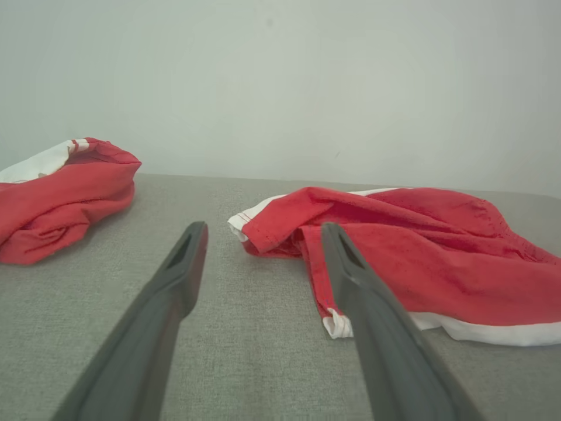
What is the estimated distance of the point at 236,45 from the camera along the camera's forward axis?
54.9 cm

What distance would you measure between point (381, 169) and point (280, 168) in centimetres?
24.9

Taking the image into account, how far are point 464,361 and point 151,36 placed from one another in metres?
0.659

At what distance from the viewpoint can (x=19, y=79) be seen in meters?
0.505

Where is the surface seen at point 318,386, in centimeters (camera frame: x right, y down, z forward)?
(2.6, 12.2, 19.3)

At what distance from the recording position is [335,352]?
0.214 metres

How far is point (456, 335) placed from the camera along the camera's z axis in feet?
0.780

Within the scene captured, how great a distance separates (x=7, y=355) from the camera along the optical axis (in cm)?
17.3

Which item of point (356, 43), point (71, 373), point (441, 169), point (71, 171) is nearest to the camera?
point (71, 373)

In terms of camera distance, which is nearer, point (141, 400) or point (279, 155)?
point (141, 400)

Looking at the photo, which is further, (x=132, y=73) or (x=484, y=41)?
(x=484, y=41)

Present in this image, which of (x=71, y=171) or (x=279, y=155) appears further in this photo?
(x=279, y=155)

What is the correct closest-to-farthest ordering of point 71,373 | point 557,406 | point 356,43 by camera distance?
point 71,373 → point 557,406 → point 356,43

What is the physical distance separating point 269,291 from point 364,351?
7.26 inches

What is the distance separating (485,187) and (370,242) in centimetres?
71.3

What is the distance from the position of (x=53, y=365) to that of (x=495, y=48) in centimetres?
88.4

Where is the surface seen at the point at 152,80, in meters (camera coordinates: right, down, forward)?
(-0.257, -0.260, 0.550)

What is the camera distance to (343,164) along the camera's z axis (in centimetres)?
69.6

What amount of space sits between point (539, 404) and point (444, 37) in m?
0.648

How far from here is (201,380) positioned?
183 mm

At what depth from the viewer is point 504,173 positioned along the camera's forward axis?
2.545ft

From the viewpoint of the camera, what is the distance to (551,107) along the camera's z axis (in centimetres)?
71.4

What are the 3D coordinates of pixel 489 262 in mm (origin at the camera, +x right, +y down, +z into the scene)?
(186, 46, 266)
